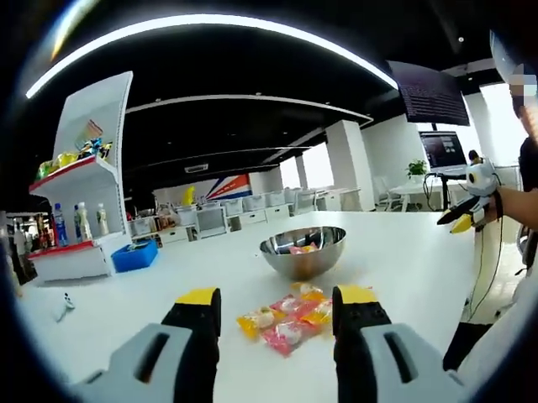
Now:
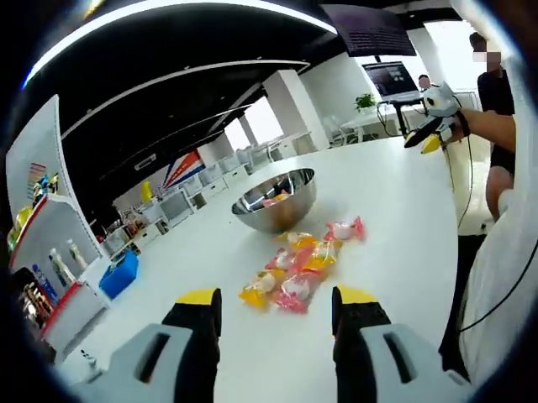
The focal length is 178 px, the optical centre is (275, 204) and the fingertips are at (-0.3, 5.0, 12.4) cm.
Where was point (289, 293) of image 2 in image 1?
[280, 334]
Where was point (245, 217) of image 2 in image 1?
[269, 257]
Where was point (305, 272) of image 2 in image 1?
[302, 322]
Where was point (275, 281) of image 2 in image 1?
[273, 321]
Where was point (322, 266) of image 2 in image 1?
[319, 322]
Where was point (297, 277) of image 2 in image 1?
[293, 323]
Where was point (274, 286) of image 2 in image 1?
[270, 325]
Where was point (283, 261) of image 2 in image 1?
[288, 306]
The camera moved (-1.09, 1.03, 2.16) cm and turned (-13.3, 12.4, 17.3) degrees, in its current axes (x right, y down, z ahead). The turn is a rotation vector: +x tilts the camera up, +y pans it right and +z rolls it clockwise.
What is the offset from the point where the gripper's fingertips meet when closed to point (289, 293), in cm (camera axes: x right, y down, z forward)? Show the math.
In image 1: (280, 334)
Lens distortion: too large to triangulate
Depth ≈ 19.8 cm
Right of the camera ≈ 1.7 cm
Down from the camera ≈ 10.9 cm
From the fingertips = (right, down, depth) − fingertips = (1.7, 10.9, 19.8) − (-0.3, 5.0, 12.4) = (2.0, 5.9, 7.4) cm
Would the fingertips close on that exact spot? no
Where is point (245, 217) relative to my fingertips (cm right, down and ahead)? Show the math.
In image 1: (269, 257)
Lens distortion: small
Corrected for the turn = (269, 257) rotated by (13.3, -12.4, -17.3) degrees = (241, 220)
Shift in x = 241 − 245 = -4 px, too small to triangulate
Depth ≈ 32.8 cm
Right of the camera ≈ -5.7 cm
Down from the camera ≈ 2.5 cm
From the fingertips = (right, down, depth) − fingertips = (-5.7, 2.5, 32.8) − (-0.3, 5.0, 12.4) = (-5.4, -2.5, 20.4) cm
Would the fingertips close on that exact spot? no
